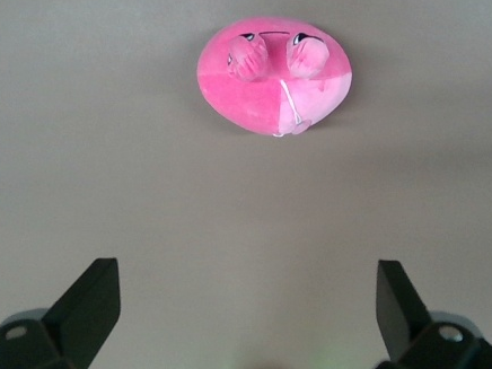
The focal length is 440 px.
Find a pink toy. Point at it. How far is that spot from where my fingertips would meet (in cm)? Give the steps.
Where the fingertips would meet: at (248, 286), depth ≈ 16.4 cm
Pink toy: at (273, 73), depth ≈ 48.5 cm
Ahead = object depth − fingertip depth = 48.5 − 16.4 = 32.1 cm
Right of the fingertips ≈ 0.8 cm
Down from the fingertips ≈ -11.4 cm
Straight-line distance = √(ahead² + right² + down²) = √(32.1² + 0.8² + (-11.4)²) = 34.1 cm
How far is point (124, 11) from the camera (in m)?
0.617
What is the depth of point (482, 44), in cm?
60.7
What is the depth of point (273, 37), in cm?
47.8
